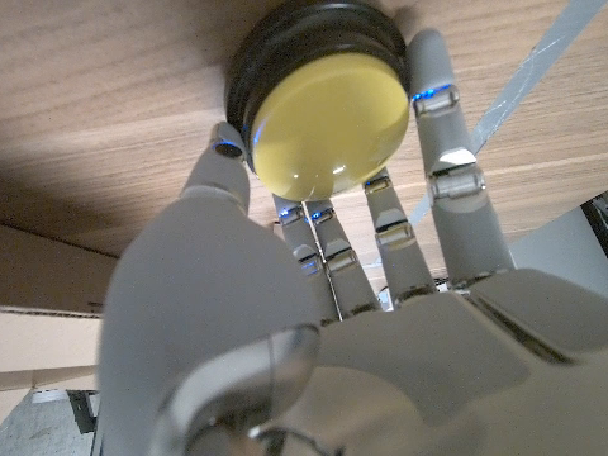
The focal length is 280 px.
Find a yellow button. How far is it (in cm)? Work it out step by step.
Position in the image: (329, 126)
Edge pixels: (252, 158), (404, 93)
Size in pixels = sqrt((404 - 252)^2 + (158 - 93)^2) = 165 px
Real size: about 6.3 cm
Distance from the camera = focal length * real size / size in pixels = 280 * 6.3 / 165 = 10.7 cm
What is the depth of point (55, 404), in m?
1.234
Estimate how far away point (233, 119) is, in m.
0.120
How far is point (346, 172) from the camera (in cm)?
13.0
